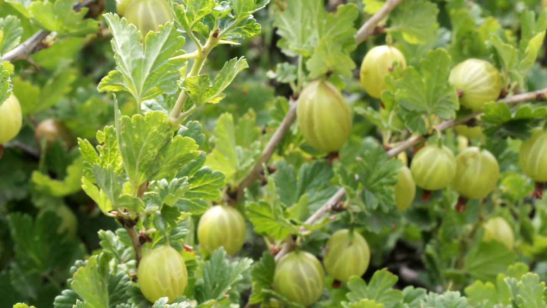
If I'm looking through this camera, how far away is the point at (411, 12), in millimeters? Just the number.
420
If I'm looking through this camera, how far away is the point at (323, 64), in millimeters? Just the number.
393
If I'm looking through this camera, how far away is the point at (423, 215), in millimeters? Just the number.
488
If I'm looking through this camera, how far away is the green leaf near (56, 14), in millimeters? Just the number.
389
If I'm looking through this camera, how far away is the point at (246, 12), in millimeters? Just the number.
307
